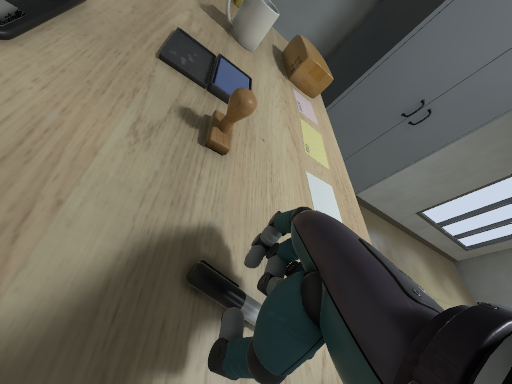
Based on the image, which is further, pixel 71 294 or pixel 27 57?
pixel 27 57

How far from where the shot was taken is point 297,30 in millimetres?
1380

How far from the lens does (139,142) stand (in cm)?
21.1

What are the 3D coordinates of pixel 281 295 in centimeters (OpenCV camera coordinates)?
(1.1, 4.5, 9.5)

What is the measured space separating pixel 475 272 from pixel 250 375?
5989mm

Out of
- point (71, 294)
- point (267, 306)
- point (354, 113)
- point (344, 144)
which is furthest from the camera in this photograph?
point (344, 144)

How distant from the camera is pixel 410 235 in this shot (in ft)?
11.618

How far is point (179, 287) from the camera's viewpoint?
0.552ft

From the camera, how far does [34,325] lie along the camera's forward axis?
0.378 ft

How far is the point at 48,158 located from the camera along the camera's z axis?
15.7 centimetres

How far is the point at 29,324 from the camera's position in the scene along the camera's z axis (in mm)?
114

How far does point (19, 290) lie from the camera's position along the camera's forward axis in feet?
0.387

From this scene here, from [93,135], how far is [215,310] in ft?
0.586

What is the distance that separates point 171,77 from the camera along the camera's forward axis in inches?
11.49

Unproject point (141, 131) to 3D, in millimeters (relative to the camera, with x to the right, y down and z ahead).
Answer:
(-114, -60, 219)

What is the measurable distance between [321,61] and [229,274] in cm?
65.4

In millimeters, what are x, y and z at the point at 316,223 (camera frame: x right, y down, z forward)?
(32, 17, 117)

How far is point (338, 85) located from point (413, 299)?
1443 mm

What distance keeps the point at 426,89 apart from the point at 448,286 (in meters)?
3.746

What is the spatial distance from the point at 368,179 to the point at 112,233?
76.23 inches

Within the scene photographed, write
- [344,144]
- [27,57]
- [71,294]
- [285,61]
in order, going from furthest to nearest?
[344,144] > [285,61] > [27,57] > [71,294]

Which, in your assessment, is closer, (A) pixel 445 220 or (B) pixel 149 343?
(B) pixel 149 343

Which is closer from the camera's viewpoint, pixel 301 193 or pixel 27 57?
pixel 27 57
